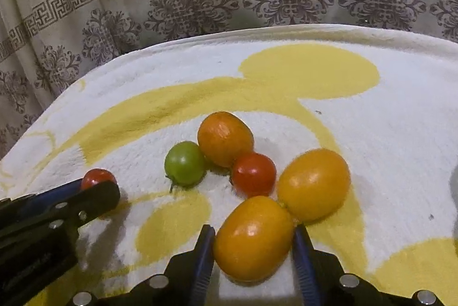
Which way does the green tomato seen at (185, 162) slide in the picture if it's pulled toward the small red tomato seen at (93, 177), left or right? left
If the arm must approach the small red tomato seen at (93, 177) from the side without crossing over the small orange seen at (224, 137) in the image, should it come from the right or left? left
